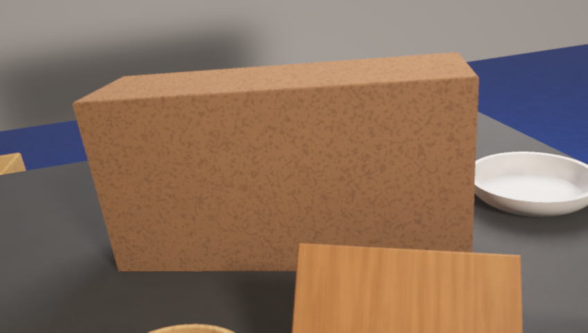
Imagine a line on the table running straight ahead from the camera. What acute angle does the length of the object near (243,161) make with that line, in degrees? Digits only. 79
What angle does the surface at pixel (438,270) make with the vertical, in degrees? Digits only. 37
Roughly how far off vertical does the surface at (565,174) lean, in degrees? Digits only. 39
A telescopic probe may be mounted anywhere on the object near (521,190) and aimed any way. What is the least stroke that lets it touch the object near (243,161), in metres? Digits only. 0.02
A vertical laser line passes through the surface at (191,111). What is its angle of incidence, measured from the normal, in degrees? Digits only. 90
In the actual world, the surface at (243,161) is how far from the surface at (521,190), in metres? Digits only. 0.22
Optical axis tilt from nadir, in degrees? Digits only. 68
